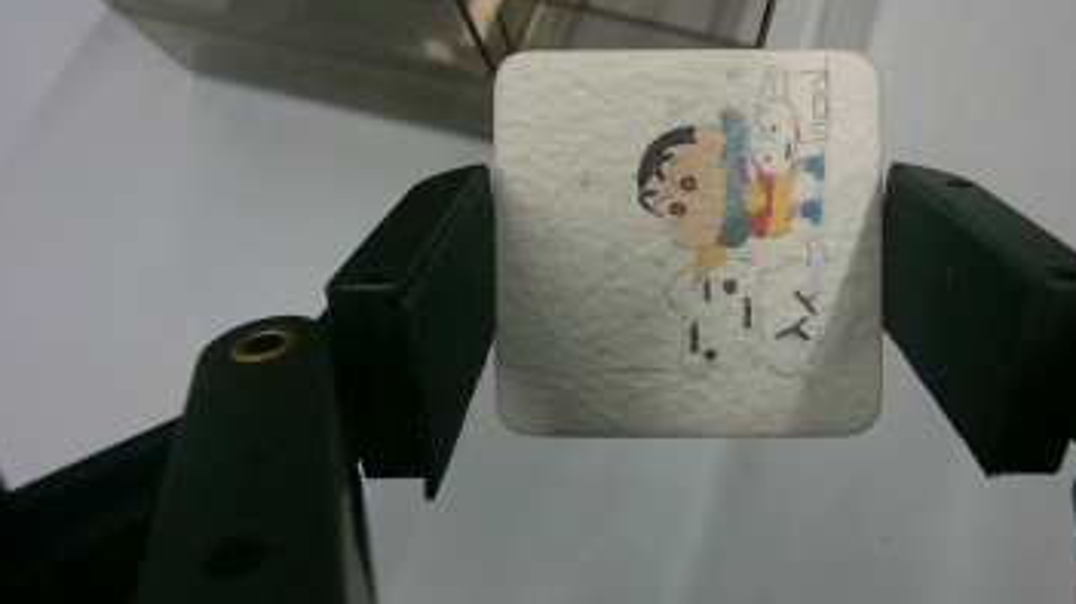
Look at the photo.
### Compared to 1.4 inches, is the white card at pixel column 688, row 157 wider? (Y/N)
Y

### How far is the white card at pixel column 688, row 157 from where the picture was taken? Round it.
4 inches, roughly.

